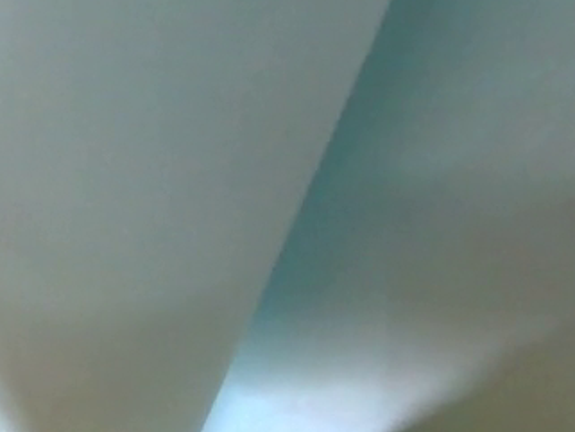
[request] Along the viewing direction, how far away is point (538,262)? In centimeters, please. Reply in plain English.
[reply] From the viewpoint of this photo, point (538,262) is 7.6 cm away.
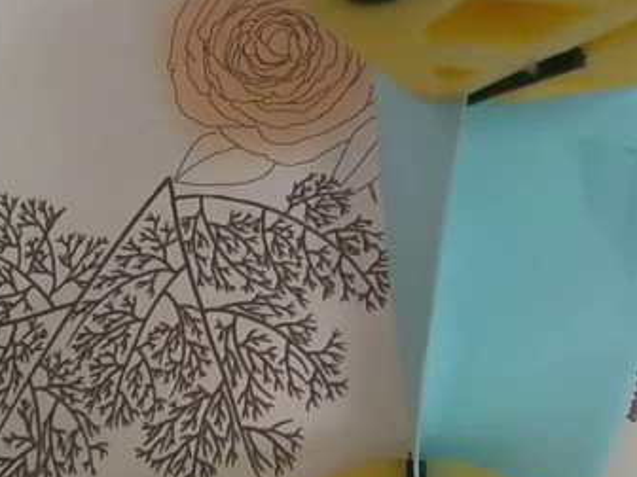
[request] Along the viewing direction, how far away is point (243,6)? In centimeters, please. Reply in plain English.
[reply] From the viewpoint of this photo, point (243,6) is 12.5 cm away.
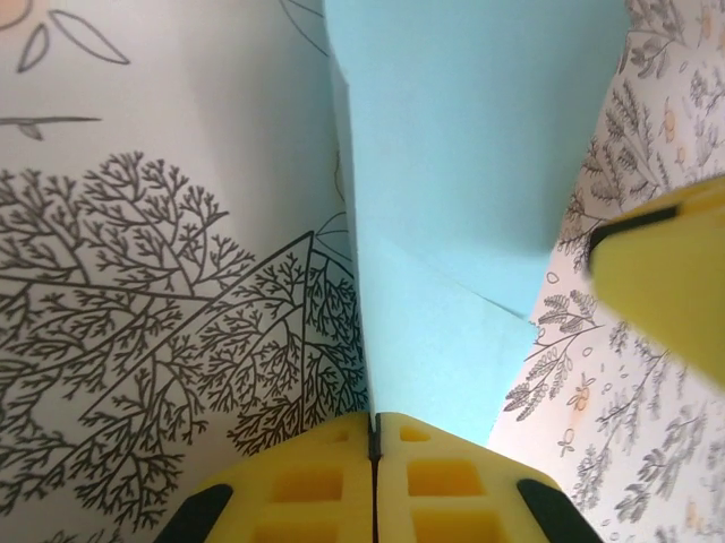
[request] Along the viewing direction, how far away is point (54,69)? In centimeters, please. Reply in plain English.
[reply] From the viewpoint of this photo, point (54,69) is 6.3 cm away.
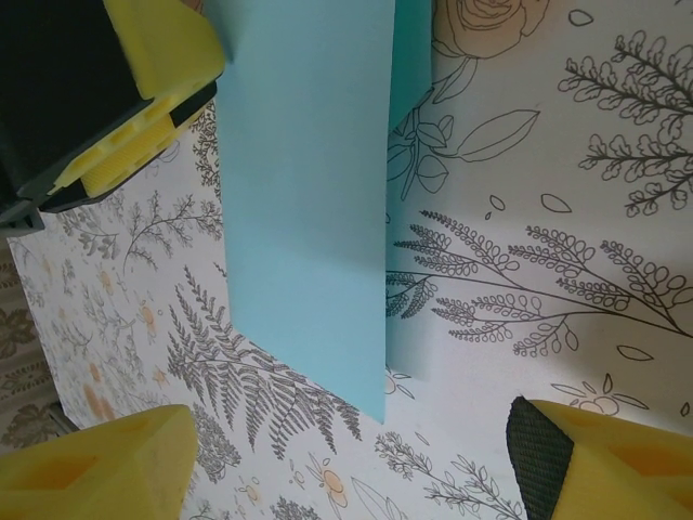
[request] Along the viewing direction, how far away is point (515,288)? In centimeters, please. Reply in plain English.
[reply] From the viewpoint of this photo, point (515,288) is 10.6 cm away.
